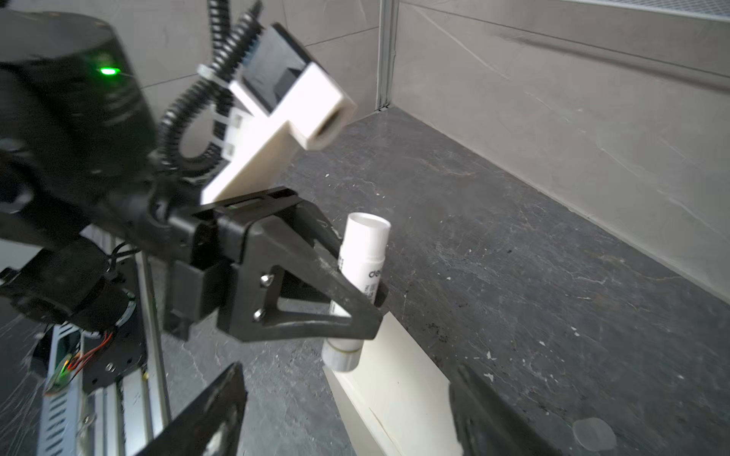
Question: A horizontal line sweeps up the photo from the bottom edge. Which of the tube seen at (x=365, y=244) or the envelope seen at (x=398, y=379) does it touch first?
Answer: the envelope

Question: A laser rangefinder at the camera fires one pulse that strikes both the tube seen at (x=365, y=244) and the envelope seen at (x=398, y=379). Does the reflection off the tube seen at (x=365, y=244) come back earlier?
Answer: yes

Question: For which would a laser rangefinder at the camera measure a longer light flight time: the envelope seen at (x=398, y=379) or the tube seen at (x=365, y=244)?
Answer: the envelope

